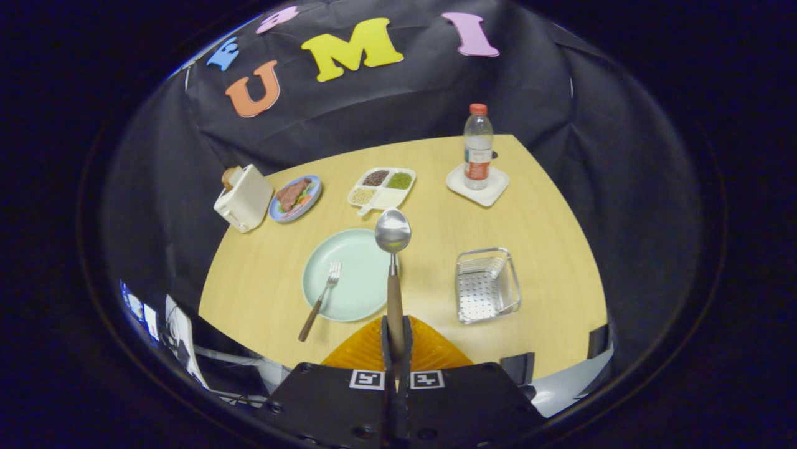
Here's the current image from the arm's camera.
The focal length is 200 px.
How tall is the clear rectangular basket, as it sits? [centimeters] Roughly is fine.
~5 centimetres.
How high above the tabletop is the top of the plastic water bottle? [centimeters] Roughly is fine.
~22 centimetres.
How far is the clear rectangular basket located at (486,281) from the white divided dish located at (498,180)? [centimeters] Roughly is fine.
~30 centimetres.
